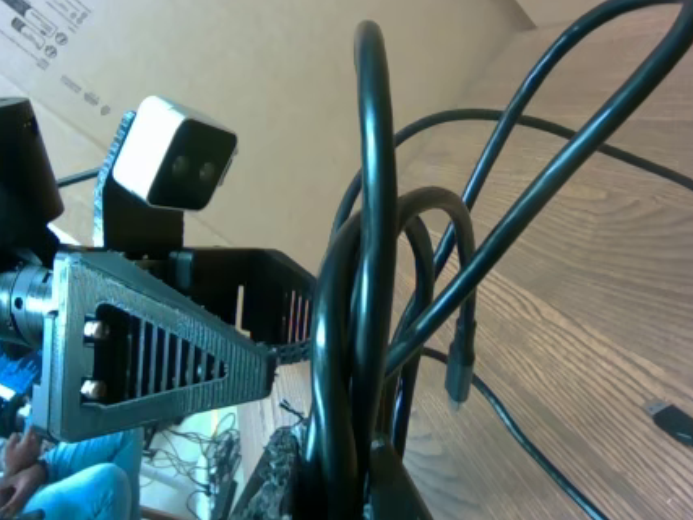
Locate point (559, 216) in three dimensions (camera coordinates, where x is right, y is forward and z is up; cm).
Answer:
(21.7, 53.7, 4.4)

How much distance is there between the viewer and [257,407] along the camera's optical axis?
82.4 centimetres

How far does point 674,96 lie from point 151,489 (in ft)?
9.55

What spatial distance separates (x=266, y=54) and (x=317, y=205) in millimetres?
258

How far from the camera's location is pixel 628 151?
0.52m

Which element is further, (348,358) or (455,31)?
(455,31)

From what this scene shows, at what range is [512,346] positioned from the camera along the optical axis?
18.88 inches

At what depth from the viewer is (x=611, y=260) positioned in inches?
17.72

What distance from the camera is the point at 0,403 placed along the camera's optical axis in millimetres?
2075

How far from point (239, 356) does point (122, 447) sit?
1.95 meters

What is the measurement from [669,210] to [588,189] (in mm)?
103

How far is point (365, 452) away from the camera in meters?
0.08

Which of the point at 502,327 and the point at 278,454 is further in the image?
the point at 502,327

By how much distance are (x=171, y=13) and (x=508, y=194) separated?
55.7 centimetres

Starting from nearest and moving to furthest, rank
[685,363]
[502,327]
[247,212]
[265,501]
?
[265,501] → [685,363] → [502,327] → [247,212]

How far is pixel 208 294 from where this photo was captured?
0.26 metres

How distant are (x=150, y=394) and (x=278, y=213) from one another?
741 millimetres

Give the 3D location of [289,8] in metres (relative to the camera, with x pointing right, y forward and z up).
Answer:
(-0.088, 0.821, 0.391)

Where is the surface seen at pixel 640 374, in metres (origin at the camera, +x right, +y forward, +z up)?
(0.207, 0.367, -0.081)

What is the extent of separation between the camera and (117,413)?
0.18 metres

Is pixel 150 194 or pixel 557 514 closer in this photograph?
pixel 150 194

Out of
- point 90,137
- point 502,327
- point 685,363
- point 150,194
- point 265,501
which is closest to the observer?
point 265,501

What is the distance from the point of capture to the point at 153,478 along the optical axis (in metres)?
2.80
